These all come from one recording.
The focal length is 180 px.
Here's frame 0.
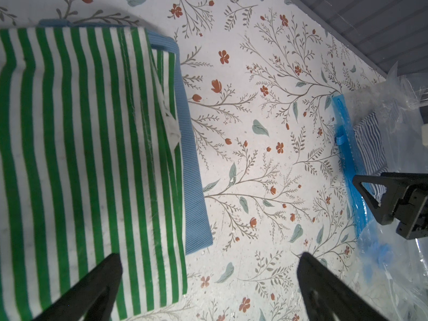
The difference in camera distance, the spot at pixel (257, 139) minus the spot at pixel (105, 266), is 7 inches.
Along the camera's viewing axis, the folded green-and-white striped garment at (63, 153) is 4 inches out.
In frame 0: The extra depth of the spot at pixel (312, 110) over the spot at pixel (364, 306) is 10 inches.
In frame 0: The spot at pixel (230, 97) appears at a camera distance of 9 inches.
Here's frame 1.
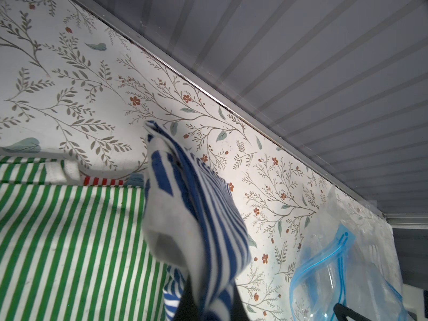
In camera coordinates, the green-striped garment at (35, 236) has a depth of 6 inches.
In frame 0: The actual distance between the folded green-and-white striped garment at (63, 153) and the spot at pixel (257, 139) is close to 8 inches.
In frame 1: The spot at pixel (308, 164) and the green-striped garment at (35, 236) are 21 inches apart.
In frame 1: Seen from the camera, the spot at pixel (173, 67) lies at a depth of 13 inches.
